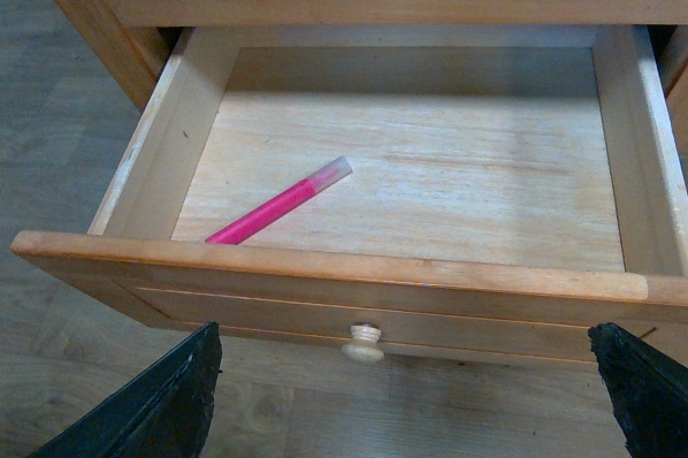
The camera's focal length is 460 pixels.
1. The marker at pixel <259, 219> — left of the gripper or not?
Yes
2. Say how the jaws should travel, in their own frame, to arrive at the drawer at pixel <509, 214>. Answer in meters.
0.097 m right, 0.085 m down and 0.216 m forward
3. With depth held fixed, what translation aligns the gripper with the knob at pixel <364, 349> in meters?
0.008 m left and 0.113 m down
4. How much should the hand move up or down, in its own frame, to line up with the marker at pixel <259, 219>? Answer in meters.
0.093 m down
